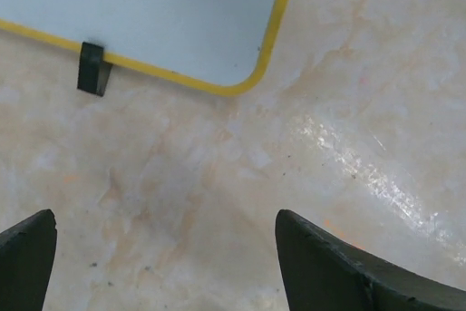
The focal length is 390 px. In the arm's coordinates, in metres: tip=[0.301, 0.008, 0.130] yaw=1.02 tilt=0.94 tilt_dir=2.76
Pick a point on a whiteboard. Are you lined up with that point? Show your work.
Whiteboard: pixel (175, 4)
Spot straight below the gripper: (209, 204)
Gap right in the image ~ -0.008 m
Gap up in the image ~ 0.107 m
Image right, in the arm's axes = (cos(yaw), sin(yaw)) = (cos(1.02), sin(1.02)) = (0.523, 0.852)
Image up, in the arm's axes = (-sin(yaw), cos(yaw)) = (-0.852, 0.523)
Move = gap right * image right + gap up * image up = -0.008 * (0.523, 0.852) + 0.107 * (-0.852, 0.523) = (-0.095, 0.049) m
New position = tip + move = (0.301, 0.008) + (-0.095, 0.049) = (0.206, 0.057) m
Distance to move = sqrt((-0.095)**2 + 0.049**2) = 0.107 m
Lined up (within 0.02 m)? 0.107 >= 0.02, so no
